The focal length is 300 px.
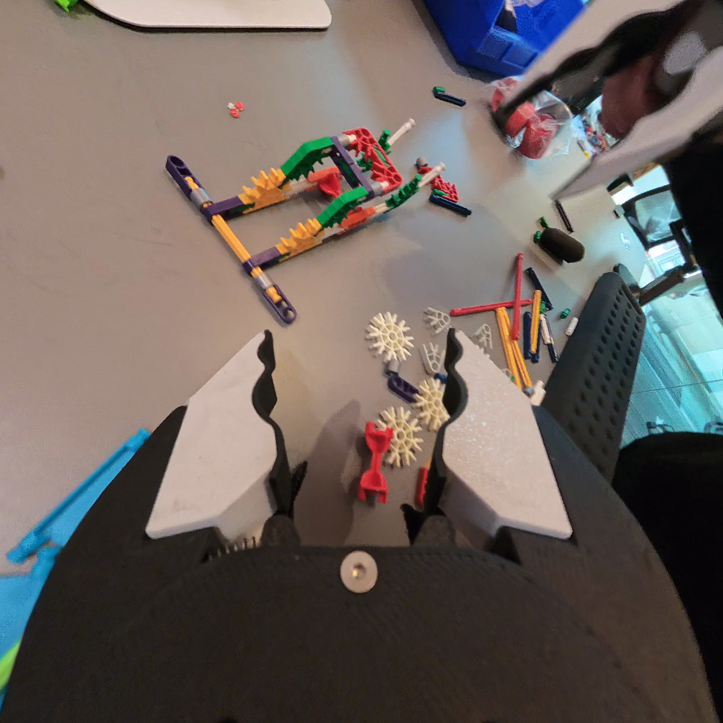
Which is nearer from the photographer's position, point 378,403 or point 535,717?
point 535,717

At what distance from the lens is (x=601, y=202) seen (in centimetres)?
56.3

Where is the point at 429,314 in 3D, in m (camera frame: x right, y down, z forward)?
(0.056, -0.039, 0.253)

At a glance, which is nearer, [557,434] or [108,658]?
[108,658]

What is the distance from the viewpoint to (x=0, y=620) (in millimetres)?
104

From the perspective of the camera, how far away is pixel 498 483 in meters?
0.07

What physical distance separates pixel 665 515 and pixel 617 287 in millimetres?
311

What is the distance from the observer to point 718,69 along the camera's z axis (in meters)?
0.16

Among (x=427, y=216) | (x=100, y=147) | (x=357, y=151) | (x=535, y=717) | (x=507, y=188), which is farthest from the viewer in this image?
(x=507, y=188)

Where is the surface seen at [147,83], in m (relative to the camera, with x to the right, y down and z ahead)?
(-0.133, -0.173, 0.188)

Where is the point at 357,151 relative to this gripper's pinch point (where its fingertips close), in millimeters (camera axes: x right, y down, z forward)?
(-3, -132, 61)

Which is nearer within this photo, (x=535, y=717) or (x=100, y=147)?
(x=535, y=717)

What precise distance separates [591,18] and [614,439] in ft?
1.07

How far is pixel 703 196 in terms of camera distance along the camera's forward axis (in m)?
0.28

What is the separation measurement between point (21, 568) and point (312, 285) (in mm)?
183

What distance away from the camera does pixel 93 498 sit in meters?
0.12

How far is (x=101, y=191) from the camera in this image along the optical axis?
158 millimetres

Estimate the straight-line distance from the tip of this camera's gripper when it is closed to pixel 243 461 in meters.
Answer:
0.09

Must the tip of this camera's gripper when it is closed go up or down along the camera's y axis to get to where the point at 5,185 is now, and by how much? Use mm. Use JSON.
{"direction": "up", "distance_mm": 66}

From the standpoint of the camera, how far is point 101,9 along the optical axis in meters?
0.18

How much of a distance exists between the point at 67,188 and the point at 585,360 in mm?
428

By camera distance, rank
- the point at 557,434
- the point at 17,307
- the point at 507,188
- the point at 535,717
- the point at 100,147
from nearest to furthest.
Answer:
the point at 535,717 < the point at 557,434 < the point at 17,307 < the point at 100,147 < the point at 507,188

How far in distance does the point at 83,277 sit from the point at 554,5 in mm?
729

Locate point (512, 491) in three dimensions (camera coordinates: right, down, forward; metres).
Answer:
(0.032, 0.028, 0.065)

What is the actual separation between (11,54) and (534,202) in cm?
49.8

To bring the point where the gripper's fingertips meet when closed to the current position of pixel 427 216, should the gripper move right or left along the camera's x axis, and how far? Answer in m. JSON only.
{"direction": "right", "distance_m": 0.063}

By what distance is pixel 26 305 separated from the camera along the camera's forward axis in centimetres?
13.2
